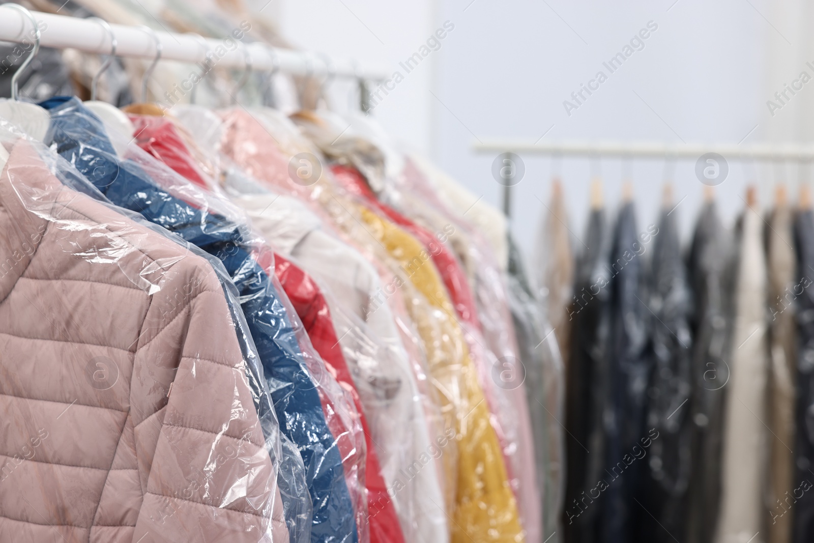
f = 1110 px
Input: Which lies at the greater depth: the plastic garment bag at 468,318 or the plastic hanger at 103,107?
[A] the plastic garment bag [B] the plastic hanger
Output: A
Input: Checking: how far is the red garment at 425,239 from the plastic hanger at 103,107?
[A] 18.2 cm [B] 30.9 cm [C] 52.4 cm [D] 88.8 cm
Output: C
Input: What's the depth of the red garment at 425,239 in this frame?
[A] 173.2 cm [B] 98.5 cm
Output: A
